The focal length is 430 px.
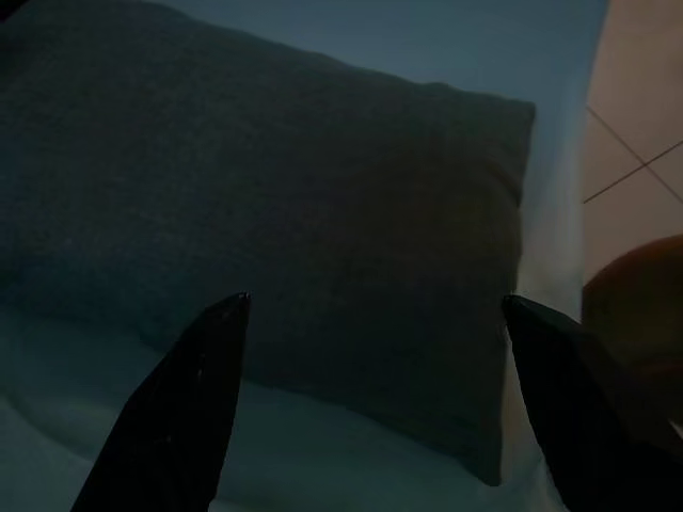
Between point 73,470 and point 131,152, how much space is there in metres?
0.221

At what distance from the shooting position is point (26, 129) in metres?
0.224

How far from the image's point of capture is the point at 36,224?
214mm

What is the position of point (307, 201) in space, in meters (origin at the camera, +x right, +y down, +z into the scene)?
(-0.018, -0.027, 0.231)

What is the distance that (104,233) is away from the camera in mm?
215

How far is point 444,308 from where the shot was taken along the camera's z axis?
0.761ft

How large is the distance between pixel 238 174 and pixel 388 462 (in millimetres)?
202

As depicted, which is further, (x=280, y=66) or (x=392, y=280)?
(x=280, y=66)

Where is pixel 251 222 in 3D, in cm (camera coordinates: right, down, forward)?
(-4.7, -1.5, 22.2)

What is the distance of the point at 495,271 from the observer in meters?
0.248

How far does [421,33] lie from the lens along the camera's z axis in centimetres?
36.6

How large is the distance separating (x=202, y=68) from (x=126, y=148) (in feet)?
0.233

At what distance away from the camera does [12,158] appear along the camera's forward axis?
22.0 centimetres

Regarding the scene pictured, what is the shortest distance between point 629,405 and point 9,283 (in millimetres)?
267

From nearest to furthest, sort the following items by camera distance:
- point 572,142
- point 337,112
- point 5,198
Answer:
point 5,198 < point 337,112 < point 572,142

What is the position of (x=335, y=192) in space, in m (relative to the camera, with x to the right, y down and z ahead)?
(-0.003, -0.032, 0.236)

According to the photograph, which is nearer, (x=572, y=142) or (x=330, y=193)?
(x=330, y=193)

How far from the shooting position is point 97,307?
224 millimetres

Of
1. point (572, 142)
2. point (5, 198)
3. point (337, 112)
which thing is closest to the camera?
point (5, 198)

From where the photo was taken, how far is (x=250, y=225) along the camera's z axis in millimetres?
222

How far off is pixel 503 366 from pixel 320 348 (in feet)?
0.342

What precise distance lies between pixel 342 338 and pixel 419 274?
53mm
